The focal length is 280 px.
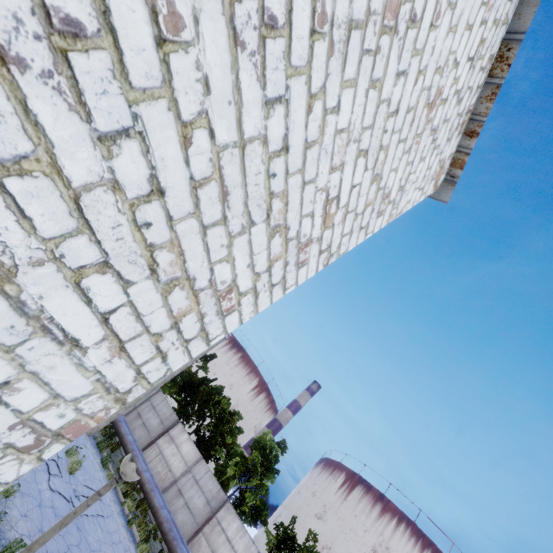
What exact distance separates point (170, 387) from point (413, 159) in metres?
24.4

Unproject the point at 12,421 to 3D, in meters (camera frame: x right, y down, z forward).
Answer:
(-2.05, 1.12, 2.15)

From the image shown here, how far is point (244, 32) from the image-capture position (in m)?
1.86

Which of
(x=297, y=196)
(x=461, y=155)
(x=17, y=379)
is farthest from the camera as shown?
(x=461, y=155)

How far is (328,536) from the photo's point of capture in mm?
62719

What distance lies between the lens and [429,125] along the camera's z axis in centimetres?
446

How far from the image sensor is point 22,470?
245 cm

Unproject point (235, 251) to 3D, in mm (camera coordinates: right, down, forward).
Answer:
(-427, -256, 2879)

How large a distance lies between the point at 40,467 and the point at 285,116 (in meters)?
12.2

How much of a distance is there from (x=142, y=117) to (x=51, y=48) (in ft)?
1.55

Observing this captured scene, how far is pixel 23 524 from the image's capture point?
667 cm

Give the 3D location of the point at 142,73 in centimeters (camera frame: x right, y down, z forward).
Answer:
(-77, -117, 159)

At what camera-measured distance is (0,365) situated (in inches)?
73.9

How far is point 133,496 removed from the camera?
45.9 ft

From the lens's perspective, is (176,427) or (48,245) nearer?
(48,245)

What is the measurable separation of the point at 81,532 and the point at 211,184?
1223 centimetres

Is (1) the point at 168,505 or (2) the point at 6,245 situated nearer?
(2) the point at 6,245

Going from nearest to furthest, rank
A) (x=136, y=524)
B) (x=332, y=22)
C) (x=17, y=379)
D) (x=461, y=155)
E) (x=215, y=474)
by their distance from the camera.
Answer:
1. (x=17, y=379)
2. (x=332, y=22)
3. (x=461, y=155)
4. (x=136, y=524)
5. (x=215, y=474)

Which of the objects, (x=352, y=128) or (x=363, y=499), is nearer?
(x=352, y=128)

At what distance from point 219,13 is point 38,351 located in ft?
8.47

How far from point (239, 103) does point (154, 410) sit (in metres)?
22.1

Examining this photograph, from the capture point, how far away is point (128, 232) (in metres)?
2.01

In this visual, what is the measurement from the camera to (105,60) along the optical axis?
57.5 inches
